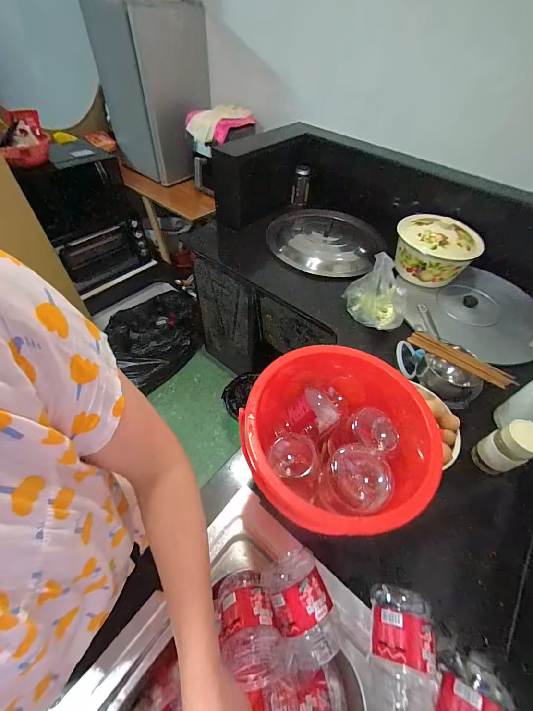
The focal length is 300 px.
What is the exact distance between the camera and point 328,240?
1111 mm

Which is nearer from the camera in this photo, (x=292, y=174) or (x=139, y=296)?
(x=292, y=174)

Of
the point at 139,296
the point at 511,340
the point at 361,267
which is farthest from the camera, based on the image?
the point at 139,296

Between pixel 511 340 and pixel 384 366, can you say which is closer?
pixel 384 366

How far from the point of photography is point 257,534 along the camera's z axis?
1.858ft

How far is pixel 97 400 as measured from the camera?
0.24m

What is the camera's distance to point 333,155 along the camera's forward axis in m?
1.11

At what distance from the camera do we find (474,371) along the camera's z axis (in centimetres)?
70.6

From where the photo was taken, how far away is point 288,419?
1.846 feet

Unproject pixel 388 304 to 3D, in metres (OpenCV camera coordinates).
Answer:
(0.350, -0.147, 0.860)

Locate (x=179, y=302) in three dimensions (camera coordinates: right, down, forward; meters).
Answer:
(-0.479, -0.292, 1.644)

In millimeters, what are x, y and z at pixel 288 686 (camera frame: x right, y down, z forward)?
(36, 528, 476)

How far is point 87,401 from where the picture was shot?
0.763 feet

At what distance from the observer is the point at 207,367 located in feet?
5.46

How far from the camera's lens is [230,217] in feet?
5.09

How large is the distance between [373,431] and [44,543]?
45.3cm

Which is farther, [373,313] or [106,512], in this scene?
[373,313]

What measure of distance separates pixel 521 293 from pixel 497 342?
0.769ft

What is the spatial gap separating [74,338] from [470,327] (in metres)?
1.03

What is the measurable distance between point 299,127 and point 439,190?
547mm

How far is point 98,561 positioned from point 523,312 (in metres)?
1.08

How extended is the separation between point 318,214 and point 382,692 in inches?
53.89

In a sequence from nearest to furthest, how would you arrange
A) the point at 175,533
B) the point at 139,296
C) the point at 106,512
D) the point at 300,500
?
the point at 106,512, the point at 175,533, the point at 300,500, the point at 139,296
